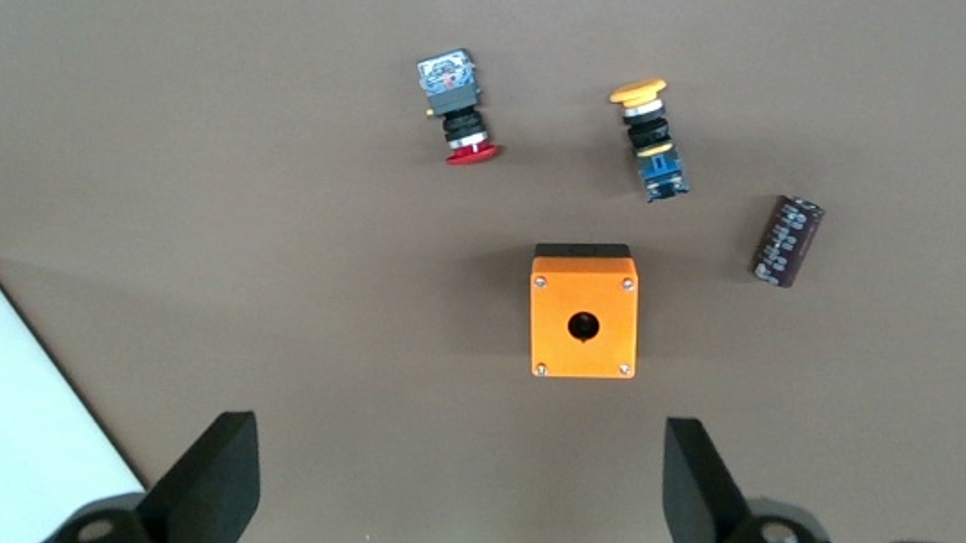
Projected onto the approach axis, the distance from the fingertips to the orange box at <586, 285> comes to 303 millimetres.
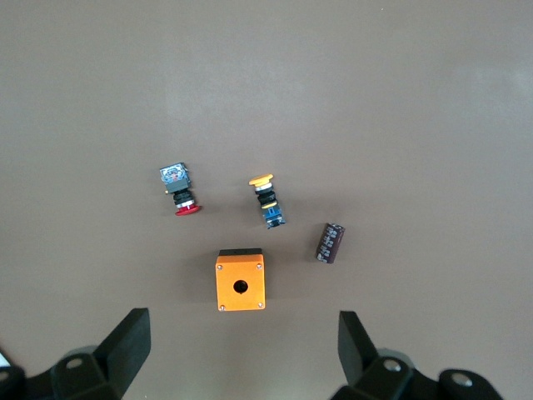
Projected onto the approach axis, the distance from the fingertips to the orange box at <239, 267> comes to 312 millimetres.
